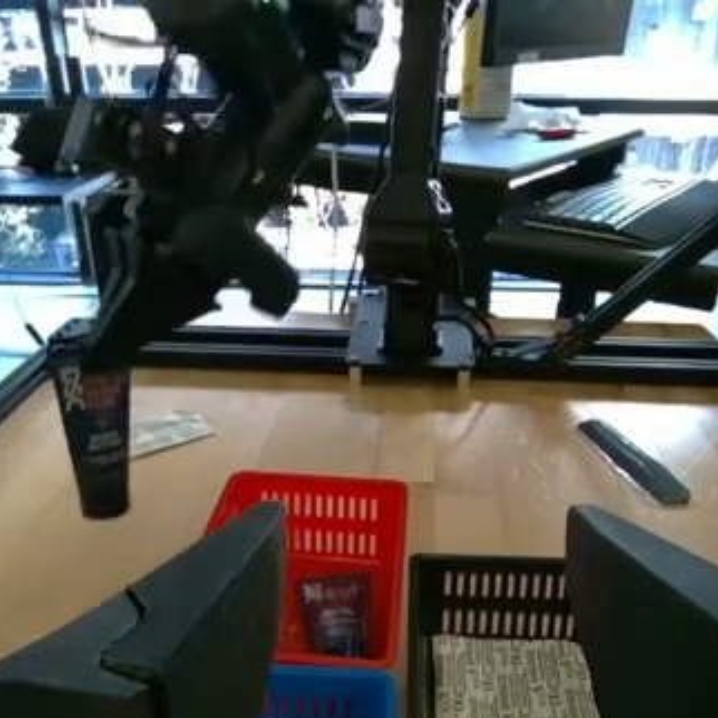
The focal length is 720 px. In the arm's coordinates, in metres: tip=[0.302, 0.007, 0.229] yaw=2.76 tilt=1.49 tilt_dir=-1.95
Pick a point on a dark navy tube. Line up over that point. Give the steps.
Dark navy tube: pixel (96, 435)
Where the gripper would land: below the image
Error right in the image ≈ -0.165 m
Error up in the image ≈ 0.296 m
Image right, in the arm's axes = (cos(yaw), sin(yaw)) = (cos(2.76), sin(2.76)) = (-0.928, 0.372)
Image up, in the arm's axes = (-sin(yaw), cos(yaw)) = (-0.372, -0.928)
Move = error right · image right + error up · image up = -0.165 · (-0.928, 0.372) + 0.296 · (-0.372, -0.928) = (0.043, -0.336) m
Target = tip + move = (0.302, 0.007) + (0.043, -0.336) = (0.345, -0.329) m
Distance to move = √(0.043² + (-0.336)²) = 0.339 m
Lined up to begin with (within 0.02 m)? 0.339 ≥ 0.02, so no
